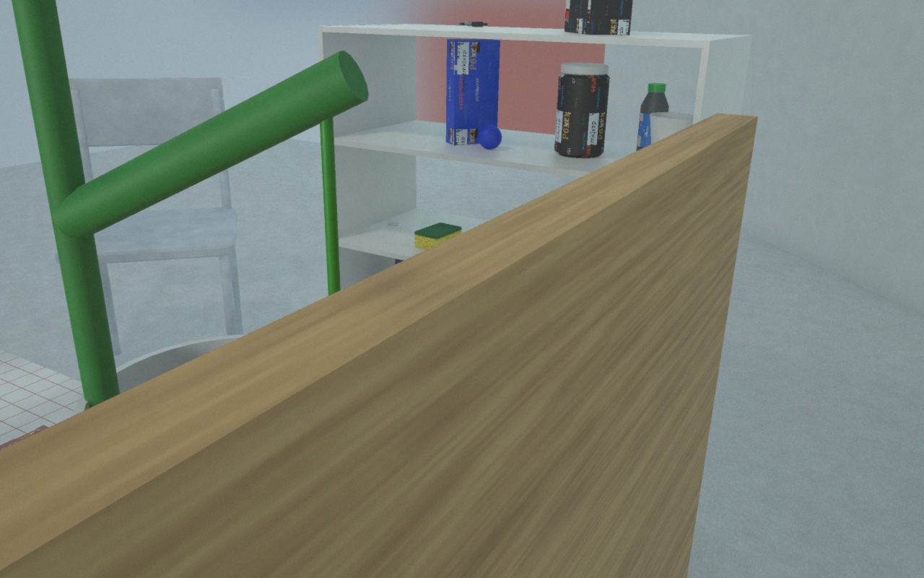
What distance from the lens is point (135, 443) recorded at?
0.091m

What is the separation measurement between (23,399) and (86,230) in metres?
0.617

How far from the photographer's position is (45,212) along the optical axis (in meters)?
3.951

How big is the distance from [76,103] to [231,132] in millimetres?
2223

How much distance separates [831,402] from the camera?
2.179 metres

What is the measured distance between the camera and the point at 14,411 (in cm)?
71.1

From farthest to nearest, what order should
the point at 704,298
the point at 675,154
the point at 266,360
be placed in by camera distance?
the point at 704,298 → the point at 675,154 → the point at 266,360

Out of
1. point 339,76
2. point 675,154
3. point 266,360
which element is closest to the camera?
point 266,360

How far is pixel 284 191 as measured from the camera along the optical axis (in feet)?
14.678

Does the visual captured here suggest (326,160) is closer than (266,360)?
No

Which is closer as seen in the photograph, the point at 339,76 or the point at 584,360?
the point at 339,76

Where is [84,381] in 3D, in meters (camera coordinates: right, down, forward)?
(-0.120, 0.029, 0.238)

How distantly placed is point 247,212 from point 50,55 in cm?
396.9

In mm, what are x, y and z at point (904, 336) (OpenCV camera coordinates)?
(1553, 166, 2635)

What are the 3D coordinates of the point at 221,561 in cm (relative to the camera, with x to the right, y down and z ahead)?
(-3.1, 3.5, 9.7)

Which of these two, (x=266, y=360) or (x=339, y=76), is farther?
(x=339, y=76)

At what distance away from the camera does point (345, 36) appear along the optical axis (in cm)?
141.8

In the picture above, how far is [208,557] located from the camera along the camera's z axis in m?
0.094

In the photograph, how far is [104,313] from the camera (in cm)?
23.4

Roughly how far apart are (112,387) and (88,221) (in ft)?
0.188

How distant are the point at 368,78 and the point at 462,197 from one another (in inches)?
114.98

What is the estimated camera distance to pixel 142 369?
269 mm

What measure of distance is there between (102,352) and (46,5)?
10.2 centimetres
